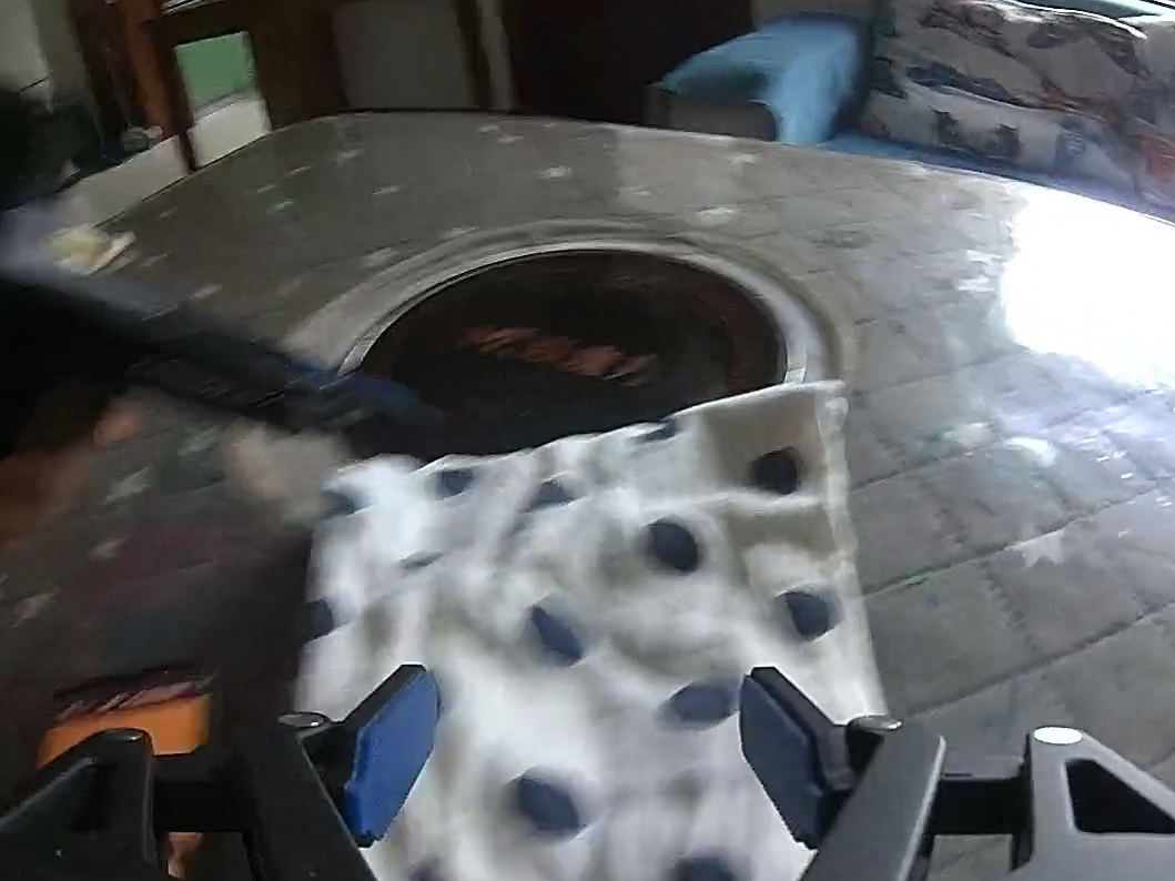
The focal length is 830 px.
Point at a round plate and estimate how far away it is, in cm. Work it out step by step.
Location: (587, 337)
Edge pixels: (388, 379), (762, 305)
Apparent size = √((762 − 388)² + (379 − 305)²) = 381 px
Actual size ≈ 20.9 cm
Distance from the camera = focal length × actual size / apparent size = 830 × 20.9 / 381 = 45.5 cm
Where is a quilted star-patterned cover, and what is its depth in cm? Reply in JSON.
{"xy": [1142, 559], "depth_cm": 27.5}
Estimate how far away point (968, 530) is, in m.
0.30
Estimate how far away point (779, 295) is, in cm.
45.1
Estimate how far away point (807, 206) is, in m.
0.54
